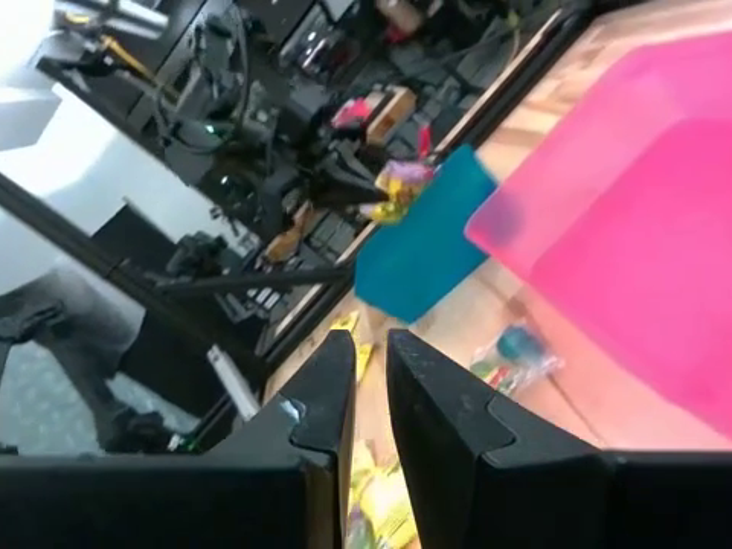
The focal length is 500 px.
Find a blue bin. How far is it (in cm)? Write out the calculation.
Pixel: (418, 258)
Endpoints: (371, 306), (493, 181)
Size in the image = √((493 − 371)² + (306 − 181)²) = 175 px
True size ≈ 17.5 cm
Distance from the camera = focal length × true size / size in the image = 500 × 17.5 / 175 = 50.0 cm
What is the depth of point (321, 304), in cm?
80.3
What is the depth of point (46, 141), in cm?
294.0
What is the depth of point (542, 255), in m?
0.415
